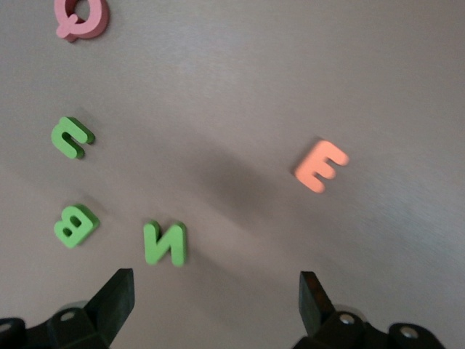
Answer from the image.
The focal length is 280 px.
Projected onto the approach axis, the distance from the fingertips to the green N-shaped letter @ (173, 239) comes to 4.4cm.
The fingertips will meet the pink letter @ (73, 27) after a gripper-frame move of 9.7cm to the left, 16.0cm up and 3.6cm forward.
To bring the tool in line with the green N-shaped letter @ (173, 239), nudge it left.
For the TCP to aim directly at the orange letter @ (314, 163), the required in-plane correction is 6.3cm to the right and 6.9cm up.
